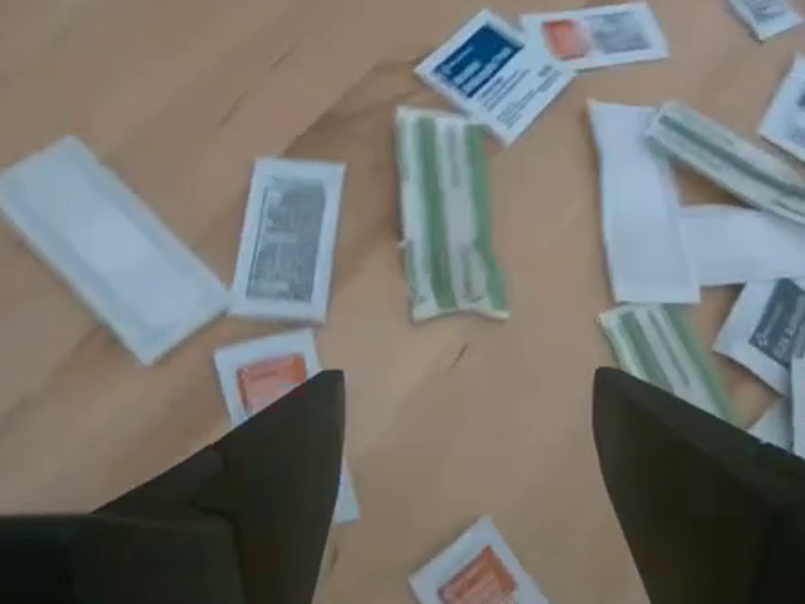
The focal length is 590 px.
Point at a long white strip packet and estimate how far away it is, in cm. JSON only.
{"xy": [92, 232], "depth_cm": 19.6}
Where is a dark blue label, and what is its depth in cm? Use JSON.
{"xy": [473, 62], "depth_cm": 24.4}
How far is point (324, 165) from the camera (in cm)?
21.8
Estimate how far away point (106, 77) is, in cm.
21.6
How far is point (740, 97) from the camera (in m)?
0.261
